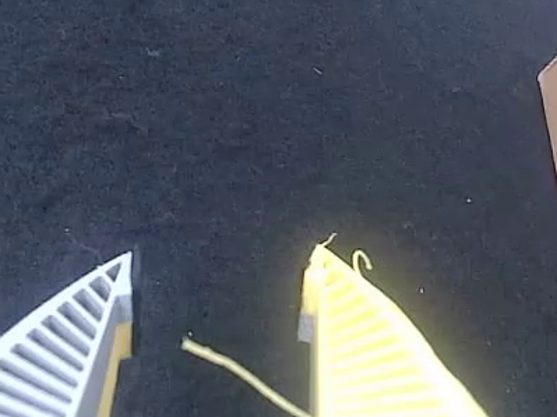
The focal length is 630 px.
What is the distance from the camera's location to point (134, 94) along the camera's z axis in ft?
0.74

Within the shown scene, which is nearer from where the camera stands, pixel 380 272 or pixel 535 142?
pixel 380 272

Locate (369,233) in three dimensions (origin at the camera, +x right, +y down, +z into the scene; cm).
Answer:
(3.2, 0.9, 22.9)

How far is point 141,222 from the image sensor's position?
203 mm

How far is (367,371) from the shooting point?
0.341 ft

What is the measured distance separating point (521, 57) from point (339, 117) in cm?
10.3

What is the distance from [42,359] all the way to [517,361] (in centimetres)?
17.2

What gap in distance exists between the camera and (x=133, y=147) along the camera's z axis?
0.706 ft

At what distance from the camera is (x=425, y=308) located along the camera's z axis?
221 millimetres

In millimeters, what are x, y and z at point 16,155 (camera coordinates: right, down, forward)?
(-85, -17, 200)

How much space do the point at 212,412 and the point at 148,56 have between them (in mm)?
131

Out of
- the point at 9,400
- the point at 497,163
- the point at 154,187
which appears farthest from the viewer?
the point at 497,163

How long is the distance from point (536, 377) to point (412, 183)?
0.252 ft

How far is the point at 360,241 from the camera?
0.741 ft

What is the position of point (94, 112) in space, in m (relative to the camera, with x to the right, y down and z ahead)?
(-0.064, -0.034, 0.217)

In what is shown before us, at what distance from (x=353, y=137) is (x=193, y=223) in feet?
0.25

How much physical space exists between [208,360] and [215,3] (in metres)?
0.15

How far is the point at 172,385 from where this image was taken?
0.18 metres

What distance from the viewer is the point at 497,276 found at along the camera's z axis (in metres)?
0.24

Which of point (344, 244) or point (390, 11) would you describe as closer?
point (344, 244)

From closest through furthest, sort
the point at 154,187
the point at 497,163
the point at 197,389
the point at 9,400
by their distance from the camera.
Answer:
the point at 9,400
the point at 197,389
the point at 154,187
the point at 497,163

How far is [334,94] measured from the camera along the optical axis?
0.26m

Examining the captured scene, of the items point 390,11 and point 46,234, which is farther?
point 390,11
